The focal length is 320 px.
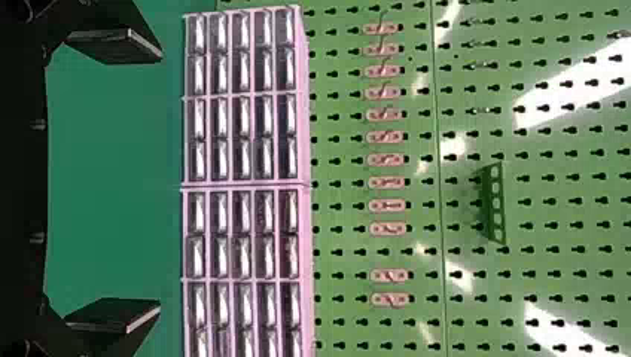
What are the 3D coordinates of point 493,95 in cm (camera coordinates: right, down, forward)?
(38.1, -18.5, 68.9)

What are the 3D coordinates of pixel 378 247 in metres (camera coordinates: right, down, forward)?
(0.132, 0.142, 0.690)

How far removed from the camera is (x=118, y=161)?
42.5 cm

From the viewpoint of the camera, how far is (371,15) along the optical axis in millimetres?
725

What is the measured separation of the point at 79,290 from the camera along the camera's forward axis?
1.172ft

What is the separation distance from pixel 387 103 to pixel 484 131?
215 millimetres

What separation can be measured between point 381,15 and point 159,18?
0.46m

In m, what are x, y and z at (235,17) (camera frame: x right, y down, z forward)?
(-0.151, -0.307, 0.596)

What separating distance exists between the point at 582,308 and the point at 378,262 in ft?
1.37

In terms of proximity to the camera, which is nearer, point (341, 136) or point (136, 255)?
point (136, 255)

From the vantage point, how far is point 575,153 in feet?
2.22

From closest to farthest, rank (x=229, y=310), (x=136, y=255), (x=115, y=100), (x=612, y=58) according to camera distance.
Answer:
1. (x=115, y=100)
2. (x=136, y=255)
3. (x=229, y=310)
4. (x=612, y=58)

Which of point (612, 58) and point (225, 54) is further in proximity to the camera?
point (612, 58)

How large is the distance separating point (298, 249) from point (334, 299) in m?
0.24

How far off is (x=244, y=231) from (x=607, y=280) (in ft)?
2.39

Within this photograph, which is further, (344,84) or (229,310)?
(344,84)

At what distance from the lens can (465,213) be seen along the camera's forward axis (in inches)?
26.73

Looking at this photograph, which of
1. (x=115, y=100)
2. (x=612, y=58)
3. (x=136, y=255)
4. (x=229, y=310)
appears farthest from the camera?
(x=612, y=58)

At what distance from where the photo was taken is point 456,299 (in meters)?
0.69

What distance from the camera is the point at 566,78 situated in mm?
677

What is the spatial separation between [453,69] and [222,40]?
485 millimetres

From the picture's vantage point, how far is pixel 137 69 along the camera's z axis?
18.45 inches

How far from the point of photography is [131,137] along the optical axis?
45.3 centimetres
